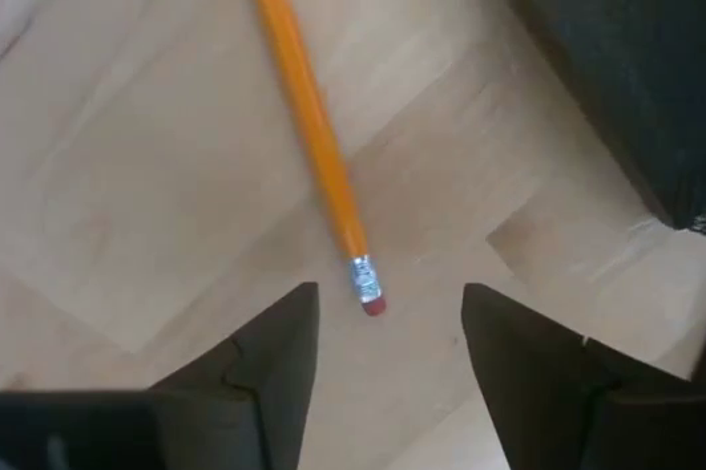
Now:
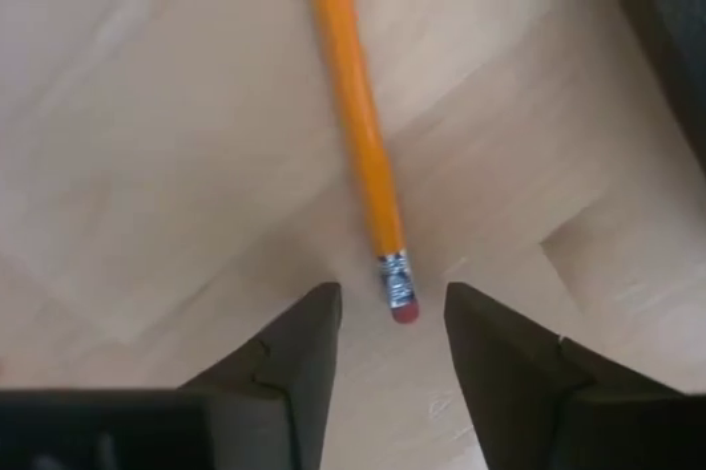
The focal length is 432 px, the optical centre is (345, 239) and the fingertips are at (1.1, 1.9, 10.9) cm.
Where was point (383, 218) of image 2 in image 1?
[348, 227]
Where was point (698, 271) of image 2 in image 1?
[626, 250]
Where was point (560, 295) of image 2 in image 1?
[508, 278]
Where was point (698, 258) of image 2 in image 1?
[624, 240]
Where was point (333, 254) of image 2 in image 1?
[309, 263]
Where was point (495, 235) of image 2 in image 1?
[446, 236]
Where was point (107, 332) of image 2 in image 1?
[119, 344]
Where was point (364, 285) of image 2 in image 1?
[337, 286]
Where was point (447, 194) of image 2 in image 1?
[401, 206]
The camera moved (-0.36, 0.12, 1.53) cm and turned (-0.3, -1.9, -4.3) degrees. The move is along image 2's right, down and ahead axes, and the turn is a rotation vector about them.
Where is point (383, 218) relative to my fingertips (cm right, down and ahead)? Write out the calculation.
Match in image 1: (348, 227)
Lens distortion: small
Without the rotation = (348, 227) rotated by (0.3, 1.9, 4.3) degrees = (363, 226)
Disparity in x = 363 − 383 = -20 px
Pixels from centre = 363 − 345 = 18 px
Depth = (focal length × move right − pixels from centre × move ahead) / disparity = (432 × (-0.36) − 18 × 1.53) / (-20) = (-155.52 − 27.54) / (-20) = -183.06 / (-20) = 9.2 cm
Right of the camera = (x − centre x) × depth / focal length = (383 − 345) × 9.2 / 432 = 0.8 cm
Down from the camera = (y − centre y) × depth / focal length = (218 − 239) × 9.2 / 432 = -0.4 cm
From the fingertips = (right, down, depth) − fingertips = (0.8, -0.4, 9.2) − (1.1, 1.9, 10.9) = (-0.3, -2.3, -1.7) cm
Between the fingers? no
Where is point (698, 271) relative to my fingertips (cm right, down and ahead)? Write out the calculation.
Match in image 1: (626, 250)
Lens distortion: small
Without the rotation = (626, 250) rotated by (0.3, 1.9, 4.3) degrees = (645, 270)
Disparity in x = 645 − 698 = -53 px
Pixels from centre = 645 − 345 = 300 px
Depth = (focal length × move right − pixels from centre × move ahead) / disparity = (432 × (-0.36) − 300 × 1.53) / (-53) = (-155.52 − 459) / (-53) = -614.52 / (-53) = 11.6 cm
Right of the camera = (x − centre x) × depth / focal length = (698 − 345) × 11.6 / 432 = 9.5 cm
Down from the camera = (y − centre y) × depth / focal length = (271 − 239) × 11.6 / 432 = 0.9 cm
From the fingertips = (right, down, depth) − fingertips = (9.5, 0.9, 11.6) − (1.1, 1.9, 10.9) = (8.4, -1.0, 0.7) cm
Between the fingers? no
